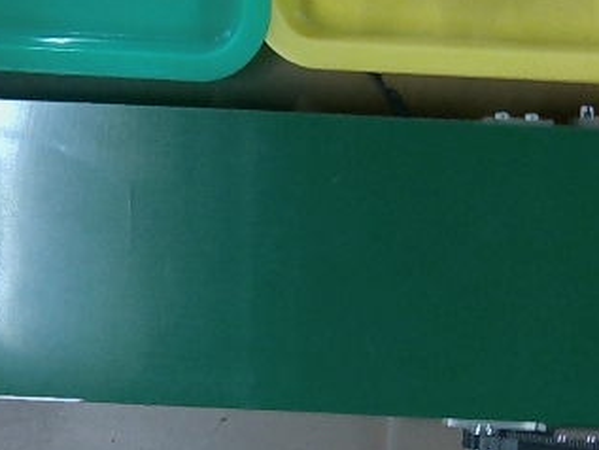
**Of pixel 89,447 and pixel 444,182, which lies nearer to the camera? Answer in a sentence.**
Between pixel 89,447 and pixel 444,182, the lens is nearest to pixel 444,182.

**distance camera pixel 490,405
Answer in a sentence.**
Pixel 490,405 has a depth from the camera of 0.425 m.

**what is distance of pixel 165,131 to the camera
Answer in a sentence.**
Pixel 165,131 sits 0.429 m from the camera.

**For this image, determine the depth of pixel 494,441. Answer in a sentence.**
The estimated depth of pixel 494,441 from the camera is 0.448 m.

**How far back from the lens is pixel 178,411? Answer in a sentence.**
Along the camera's viewing axis, pixel 178,411 is 0.515 m out.

**Depth estimate for pixel 376,10, please. Answer in a sentence.**
The depth of pixel 376,10 is 0.482 m.

